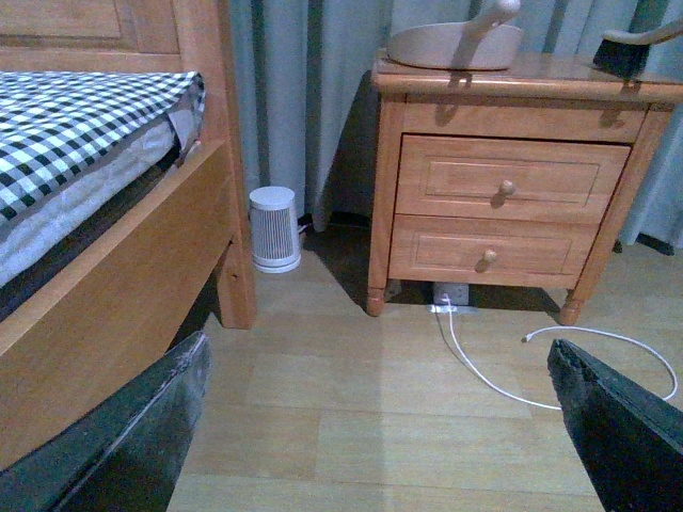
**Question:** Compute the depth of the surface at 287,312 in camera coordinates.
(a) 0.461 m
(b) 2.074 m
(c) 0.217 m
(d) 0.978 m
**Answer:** (d) 0.978 m

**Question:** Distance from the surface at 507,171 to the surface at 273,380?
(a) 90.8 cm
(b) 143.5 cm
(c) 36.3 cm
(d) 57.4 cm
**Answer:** (d) 57.4 cm

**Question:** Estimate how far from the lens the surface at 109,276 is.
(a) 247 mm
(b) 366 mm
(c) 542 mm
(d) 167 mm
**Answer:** (b) 366 mm

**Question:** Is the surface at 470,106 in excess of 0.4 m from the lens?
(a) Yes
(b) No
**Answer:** (a) Yes

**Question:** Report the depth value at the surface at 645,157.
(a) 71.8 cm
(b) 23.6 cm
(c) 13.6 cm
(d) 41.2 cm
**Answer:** (a) 71.8 cm

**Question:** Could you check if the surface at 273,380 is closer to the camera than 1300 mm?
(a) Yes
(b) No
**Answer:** (a) Yes

